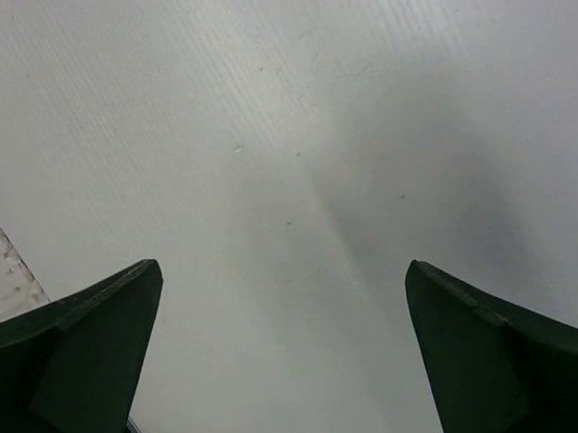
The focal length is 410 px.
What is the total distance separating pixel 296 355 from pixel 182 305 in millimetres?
88

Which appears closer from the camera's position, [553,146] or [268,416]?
[553,146]

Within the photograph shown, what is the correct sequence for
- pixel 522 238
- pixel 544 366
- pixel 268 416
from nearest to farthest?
pixel 544 366, pixel 522 238, pixel 268 416

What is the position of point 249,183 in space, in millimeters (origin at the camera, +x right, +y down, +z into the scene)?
(-24, -20, 248)

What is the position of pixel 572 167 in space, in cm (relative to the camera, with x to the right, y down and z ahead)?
(13.8, -2.4, 20.0)

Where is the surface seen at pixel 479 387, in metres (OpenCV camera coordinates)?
(0.043, 0.039, 0.094)

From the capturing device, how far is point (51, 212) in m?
0.296

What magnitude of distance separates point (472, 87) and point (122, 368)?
192mm

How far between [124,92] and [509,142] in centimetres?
21.9

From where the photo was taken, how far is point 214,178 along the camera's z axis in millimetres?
252

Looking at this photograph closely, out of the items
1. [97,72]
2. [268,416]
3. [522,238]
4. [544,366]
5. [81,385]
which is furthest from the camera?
[268,416]

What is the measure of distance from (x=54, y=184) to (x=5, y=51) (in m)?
0.091

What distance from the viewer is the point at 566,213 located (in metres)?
0.208

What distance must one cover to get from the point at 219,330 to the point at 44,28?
22.7 centimetres

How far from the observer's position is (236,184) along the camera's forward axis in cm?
25.0

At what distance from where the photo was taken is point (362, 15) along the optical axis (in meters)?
0.201

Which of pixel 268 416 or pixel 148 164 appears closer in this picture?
pixel 148 164

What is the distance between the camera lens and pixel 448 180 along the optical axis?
217mm

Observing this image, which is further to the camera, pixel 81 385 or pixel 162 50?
pixel 162 50

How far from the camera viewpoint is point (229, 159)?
245 millimetres

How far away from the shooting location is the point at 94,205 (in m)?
0.284

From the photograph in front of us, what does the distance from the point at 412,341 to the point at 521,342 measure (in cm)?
18.9

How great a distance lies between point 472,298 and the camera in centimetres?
10.2
